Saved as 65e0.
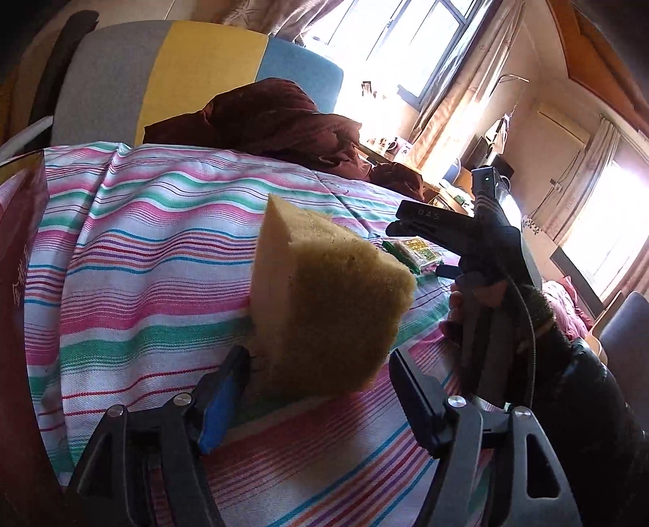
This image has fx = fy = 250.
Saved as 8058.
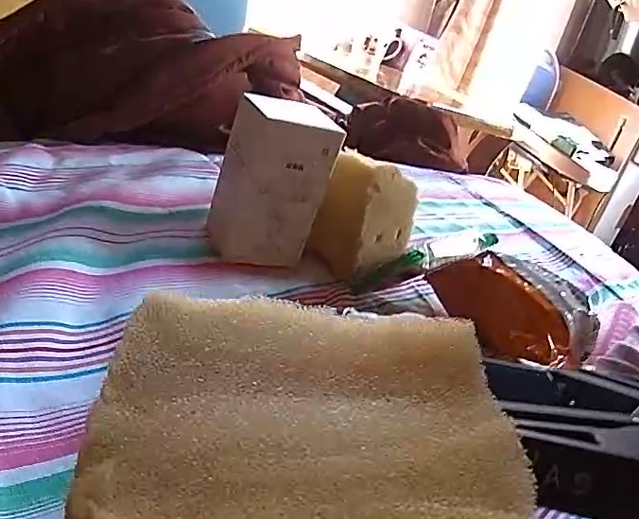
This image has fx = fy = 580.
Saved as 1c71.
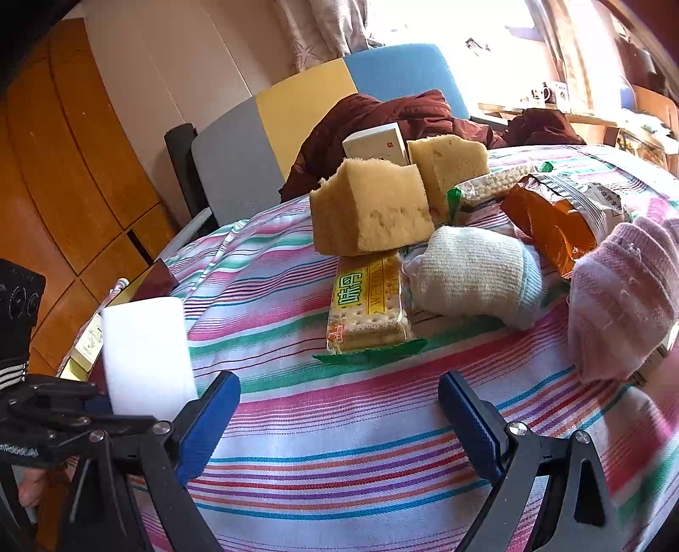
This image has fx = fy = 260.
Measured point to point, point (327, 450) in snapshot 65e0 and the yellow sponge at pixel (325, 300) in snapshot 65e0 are 7.4 centimeters apart.
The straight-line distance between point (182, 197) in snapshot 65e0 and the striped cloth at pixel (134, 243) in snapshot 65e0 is 8.8 centimeters.
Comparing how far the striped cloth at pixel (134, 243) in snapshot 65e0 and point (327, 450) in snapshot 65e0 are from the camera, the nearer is point (327, 450) in snapshot 65e0.
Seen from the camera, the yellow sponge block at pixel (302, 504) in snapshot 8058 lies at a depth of 7.6 centimeters.
